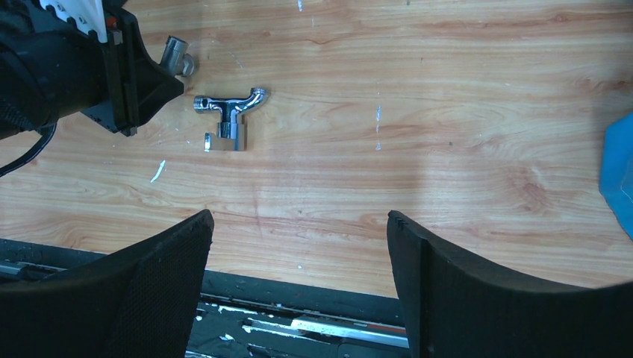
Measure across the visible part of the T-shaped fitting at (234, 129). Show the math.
Real size ≈ 5.1 cm
Endpoints: (230, 99), (237, 150)
Size in the image = √((237 - 230)² + (150 - 99)²) = 51 px
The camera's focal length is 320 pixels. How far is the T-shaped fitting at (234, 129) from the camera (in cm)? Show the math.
Depth = focal length × real size / size in the image = 320 × 5.1 / 51 = 32.0 cm
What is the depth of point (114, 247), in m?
0.403
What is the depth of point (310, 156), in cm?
32.6
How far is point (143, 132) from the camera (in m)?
0.381
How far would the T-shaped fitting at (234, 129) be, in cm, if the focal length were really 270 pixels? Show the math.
Depth = focal length × real size / size in the image = 270 × 5.1 / 51 = 27.0 cm
